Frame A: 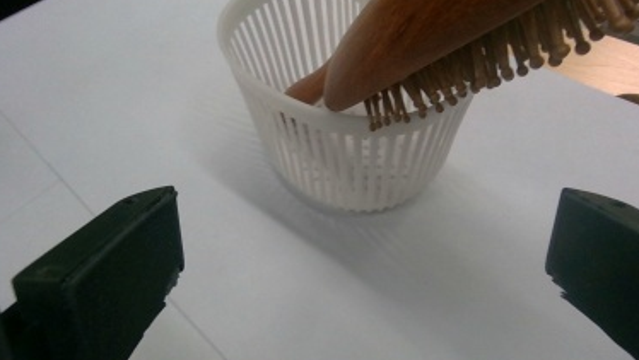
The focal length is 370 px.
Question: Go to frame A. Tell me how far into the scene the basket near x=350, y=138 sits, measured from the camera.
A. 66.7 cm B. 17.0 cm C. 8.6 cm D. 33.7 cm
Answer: B

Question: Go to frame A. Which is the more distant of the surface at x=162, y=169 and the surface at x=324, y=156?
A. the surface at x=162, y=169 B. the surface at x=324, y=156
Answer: A

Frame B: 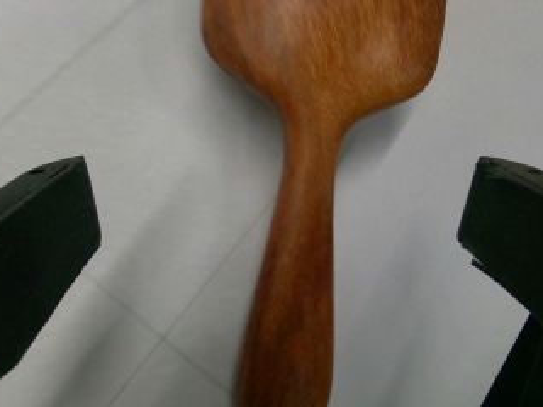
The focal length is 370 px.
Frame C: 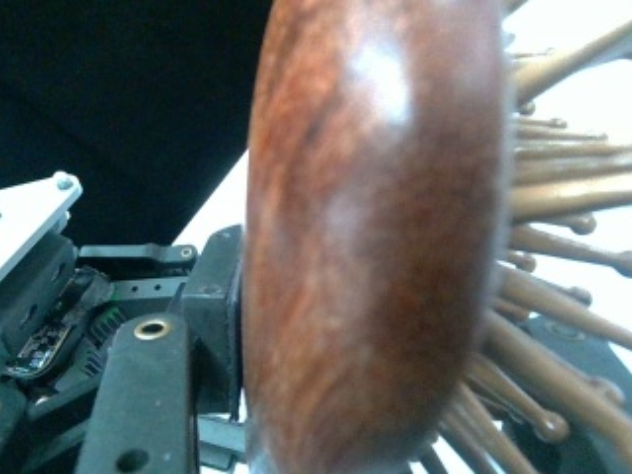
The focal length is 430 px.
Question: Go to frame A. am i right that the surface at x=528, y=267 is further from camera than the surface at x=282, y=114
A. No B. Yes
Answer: B

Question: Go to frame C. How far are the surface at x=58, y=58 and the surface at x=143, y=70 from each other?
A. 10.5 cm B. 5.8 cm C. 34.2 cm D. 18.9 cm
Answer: D

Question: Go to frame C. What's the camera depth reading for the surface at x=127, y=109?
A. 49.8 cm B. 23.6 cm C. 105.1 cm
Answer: C

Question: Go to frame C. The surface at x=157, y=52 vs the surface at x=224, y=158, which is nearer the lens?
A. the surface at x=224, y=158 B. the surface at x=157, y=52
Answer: B

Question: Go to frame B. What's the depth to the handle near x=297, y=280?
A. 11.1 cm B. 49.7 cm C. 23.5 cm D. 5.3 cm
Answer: A

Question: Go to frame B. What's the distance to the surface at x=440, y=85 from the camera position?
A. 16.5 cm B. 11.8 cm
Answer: A

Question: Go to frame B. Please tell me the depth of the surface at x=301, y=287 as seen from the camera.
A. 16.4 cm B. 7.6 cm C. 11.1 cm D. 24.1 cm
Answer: C

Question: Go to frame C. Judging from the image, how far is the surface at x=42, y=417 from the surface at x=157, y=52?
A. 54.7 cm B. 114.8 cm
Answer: B

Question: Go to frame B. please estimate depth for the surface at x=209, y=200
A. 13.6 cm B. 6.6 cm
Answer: A

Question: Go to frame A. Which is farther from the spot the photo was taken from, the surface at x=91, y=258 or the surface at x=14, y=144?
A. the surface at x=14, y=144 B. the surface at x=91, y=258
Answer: A

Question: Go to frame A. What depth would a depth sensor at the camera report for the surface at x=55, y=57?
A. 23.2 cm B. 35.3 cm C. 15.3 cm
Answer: B

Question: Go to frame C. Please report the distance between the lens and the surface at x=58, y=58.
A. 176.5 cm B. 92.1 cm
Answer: B

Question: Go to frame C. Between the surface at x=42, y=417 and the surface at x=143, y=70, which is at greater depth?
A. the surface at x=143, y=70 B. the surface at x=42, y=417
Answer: A

